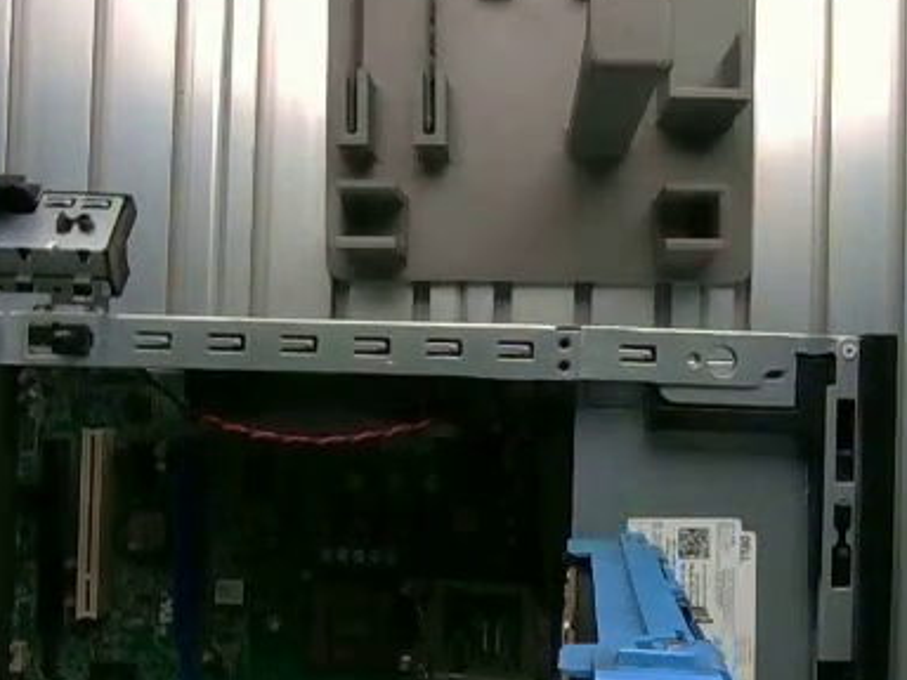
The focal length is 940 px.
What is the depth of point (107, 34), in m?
0.454
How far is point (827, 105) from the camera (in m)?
0.475
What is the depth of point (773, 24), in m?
0.475
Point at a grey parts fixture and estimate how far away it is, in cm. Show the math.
Pixel: (537, 76)
Endpoints: (329, 57), (754, 57)
Size in pixels = 754 − 329 = 425 px
Real size ≈ 20.5 cm
Distance = focal length × real size / size in pixels = 940 × 20.5 / 425 = 45.3 cm
